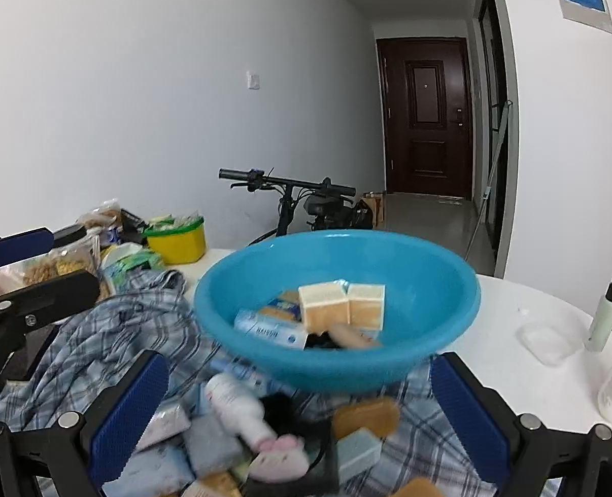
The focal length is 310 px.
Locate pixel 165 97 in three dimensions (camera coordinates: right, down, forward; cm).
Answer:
(-49.5, -54.8, 94.3)

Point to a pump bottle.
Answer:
(606,312)

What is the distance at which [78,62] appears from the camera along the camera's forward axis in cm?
60.7

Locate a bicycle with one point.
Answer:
(294,201)

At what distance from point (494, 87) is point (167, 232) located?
3.038 m

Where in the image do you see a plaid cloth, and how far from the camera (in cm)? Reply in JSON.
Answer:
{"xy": [106, 335], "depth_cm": 38.6}

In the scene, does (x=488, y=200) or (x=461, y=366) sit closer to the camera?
(x=461, y=366)

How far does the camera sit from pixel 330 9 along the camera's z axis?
209.8 centimetres

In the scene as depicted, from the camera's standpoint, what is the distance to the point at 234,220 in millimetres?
1396

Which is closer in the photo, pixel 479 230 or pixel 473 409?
pixel 473 409

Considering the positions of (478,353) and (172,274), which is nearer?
(478,353)

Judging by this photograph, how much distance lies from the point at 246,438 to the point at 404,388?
18.1 centimetres

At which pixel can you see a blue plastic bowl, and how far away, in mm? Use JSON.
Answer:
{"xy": [441, 289], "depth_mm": 379}

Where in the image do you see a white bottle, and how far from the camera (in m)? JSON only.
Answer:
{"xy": [236, 406], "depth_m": 0.234}

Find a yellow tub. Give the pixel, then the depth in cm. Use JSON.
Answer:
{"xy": [177, 239], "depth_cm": 66.0}

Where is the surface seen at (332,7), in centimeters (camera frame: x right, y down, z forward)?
(24.5, -212.1, 212.7)

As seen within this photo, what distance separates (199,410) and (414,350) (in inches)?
8.65

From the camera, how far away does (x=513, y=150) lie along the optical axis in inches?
50.23

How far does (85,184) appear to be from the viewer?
0.725 m

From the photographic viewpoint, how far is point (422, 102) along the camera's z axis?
138.76 inches

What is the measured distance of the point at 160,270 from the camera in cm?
60.4

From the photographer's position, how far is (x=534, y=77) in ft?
3.238

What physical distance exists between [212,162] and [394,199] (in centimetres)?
325.6
